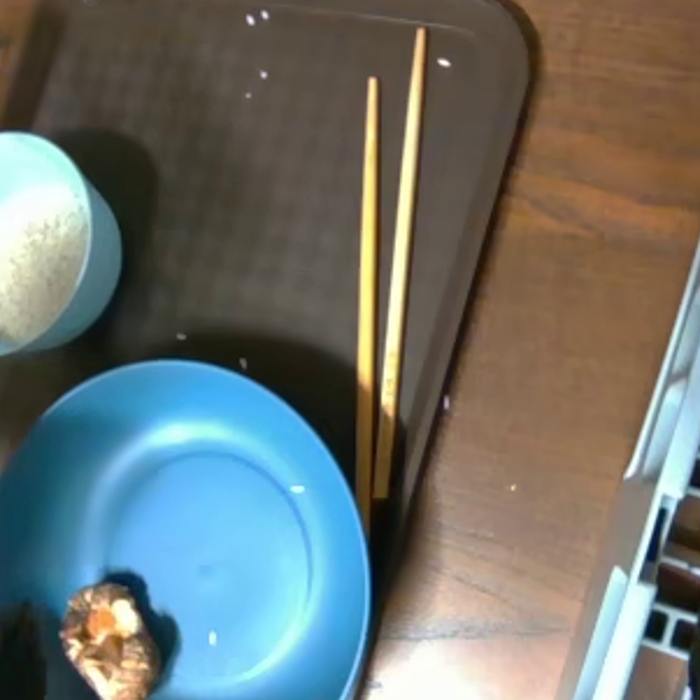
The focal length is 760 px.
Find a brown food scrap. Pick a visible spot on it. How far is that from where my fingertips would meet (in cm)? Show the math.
Where the fingertips would meet: pixel (372, 662), depth ≈ 9.5 cm
Brown food scrap: pixel (110, 647), depth ≈ 37.1 cm
Forward = object depth − fingertip depth = 37.1 − 9.5 = 27.6 cm
Right of the fingertips ≈ -13.0 cm
Down from the fingertips ≈ 9.5 cm
Distance = √(forward² + right² + down²) = √(27.6² + (-13.0)² + 9.5²) = 32.0 cm
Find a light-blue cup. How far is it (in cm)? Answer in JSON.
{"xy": [12, 163], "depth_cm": 41.4}
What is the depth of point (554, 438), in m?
0.353
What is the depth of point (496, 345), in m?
0.365
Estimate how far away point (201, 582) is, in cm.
38.5
